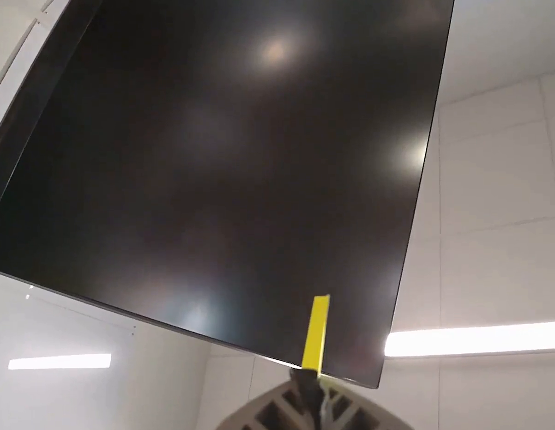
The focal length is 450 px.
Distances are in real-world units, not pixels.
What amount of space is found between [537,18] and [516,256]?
119.0 centimetres

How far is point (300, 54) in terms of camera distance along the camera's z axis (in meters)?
0.367

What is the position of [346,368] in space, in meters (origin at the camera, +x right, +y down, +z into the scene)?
(0.059, 0.132, 0.379)

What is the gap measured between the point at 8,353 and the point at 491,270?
7.841 feet

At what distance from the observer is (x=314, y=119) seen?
374 mm

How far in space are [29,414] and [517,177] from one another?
2745mm

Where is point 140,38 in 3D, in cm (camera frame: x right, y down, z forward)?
(-8.2, -10.6, 27.3)

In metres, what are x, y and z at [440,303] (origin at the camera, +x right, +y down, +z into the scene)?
(0.801, 0.423, 2.127)

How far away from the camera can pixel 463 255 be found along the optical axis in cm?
217.3

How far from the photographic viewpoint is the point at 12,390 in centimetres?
208.1

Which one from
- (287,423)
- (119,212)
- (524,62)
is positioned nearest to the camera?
(287,423)

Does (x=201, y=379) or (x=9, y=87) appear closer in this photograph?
(x=9, y=87)

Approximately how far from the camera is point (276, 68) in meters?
0.348

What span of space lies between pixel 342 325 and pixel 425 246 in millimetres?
2095

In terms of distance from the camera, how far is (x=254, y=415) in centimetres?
9.4

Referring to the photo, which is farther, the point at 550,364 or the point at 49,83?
the point at 550,364

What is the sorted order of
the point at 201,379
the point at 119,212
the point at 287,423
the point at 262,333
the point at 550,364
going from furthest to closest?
1. the point at 201,379
2. the point at 550,364
3. the point at 262,333
4. the point at 119,212
5. the point at 287,423

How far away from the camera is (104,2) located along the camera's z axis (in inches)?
10.16

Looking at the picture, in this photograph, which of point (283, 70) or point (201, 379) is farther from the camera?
point (201, 379)

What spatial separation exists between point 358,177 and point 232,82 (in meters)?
0.149

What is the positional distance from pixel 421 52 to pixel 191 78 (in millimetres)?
313

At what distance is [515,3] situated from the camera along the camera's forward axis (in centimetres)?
205.8

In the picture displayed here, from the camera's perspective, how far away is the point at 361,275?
0.404 metres
